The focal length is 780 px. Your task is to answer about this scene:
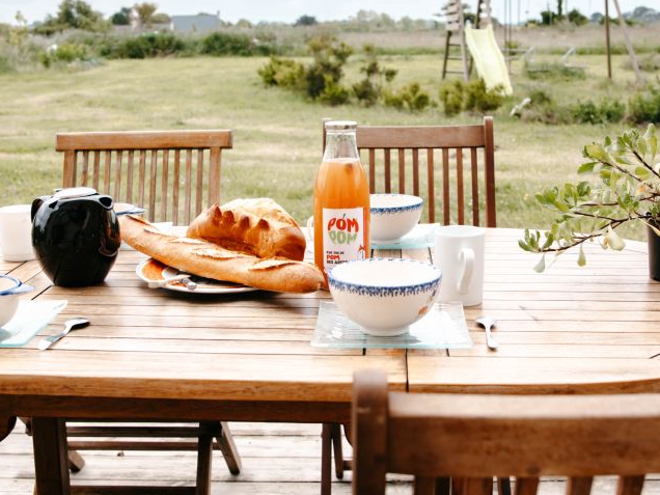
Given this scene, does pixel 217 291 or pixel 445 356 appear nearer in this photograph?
pixel 445 356

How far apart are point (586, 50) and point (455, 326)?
32.3 feet

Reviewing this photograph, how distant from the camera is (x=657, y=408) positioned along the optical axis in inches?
22.0

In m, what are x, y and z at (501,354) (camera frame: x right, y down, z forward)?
(0.25, 0.15, 1.13)

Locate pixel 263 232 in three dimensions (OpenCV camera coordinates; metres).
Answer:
(-0.12, -0.03, 1.47)

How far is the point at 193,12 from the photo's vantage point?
10612mm

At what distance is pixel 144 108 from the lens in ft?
28.2

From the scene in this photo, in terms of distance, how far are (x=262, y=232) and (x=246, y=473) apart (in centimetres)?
117

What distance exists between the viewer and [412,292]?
1.13m

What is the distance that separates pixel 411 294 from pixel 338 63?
7923mm

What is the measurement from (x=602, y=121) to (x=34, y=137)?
18.1ft

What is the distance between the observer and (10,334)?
3.99 feet

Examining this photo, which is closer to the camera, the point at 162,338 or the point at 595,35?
the point at 162,338

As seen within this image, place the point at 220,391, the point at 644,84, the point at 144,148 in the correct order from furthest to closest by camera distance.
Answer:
the point at 644,84, the point at 144,148, the point at 220,391

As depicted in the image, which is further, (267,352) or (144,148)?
(144,148)

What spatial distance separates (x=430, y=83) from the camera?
8.91 metres

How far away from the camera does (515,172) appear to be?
6.03m

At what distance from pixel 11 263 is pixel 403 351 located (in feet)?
3.03

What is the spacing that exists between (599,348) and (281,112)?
7.56 m

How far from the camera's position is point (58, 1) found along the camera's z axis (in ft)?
34.1

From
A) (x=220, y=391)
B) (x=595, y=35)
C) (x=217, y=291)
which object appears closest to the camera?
(x=220, y=391)

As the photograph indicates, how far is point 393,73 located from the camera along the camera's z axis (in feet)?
27.8

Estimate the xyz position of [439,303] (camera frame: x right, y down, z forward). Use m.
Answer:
(0.19, 0.09, 1.35)
